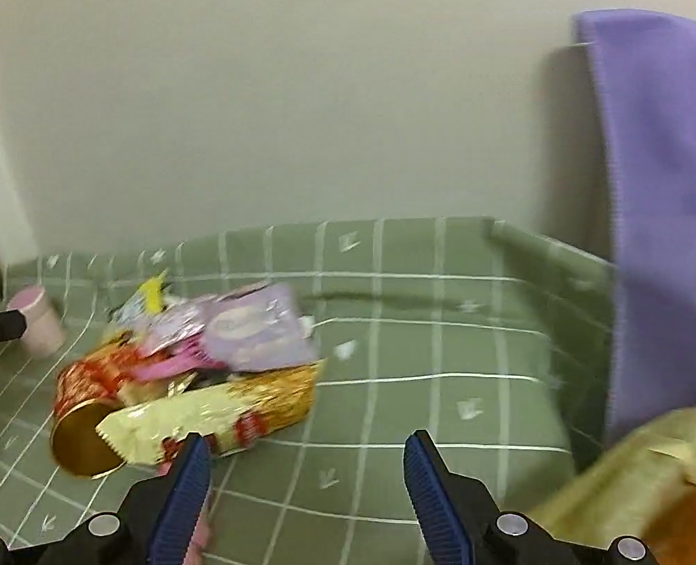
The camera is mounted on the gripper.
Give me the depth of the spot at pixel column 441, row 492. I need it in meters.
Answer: About 0.084 m.
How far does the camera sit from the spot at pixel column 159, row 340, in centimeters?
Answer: About 29.6 cm.
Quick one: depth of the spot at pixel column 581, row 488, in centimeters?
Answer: About 15.5 cm.
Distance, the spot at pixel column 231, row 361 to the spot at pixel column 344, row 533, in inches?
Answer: About 5.4 in.
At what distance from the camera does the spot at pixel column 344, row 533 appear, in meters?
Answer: About 0.226 m.
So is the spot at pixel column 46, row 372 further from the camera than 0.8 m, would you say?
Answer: No.
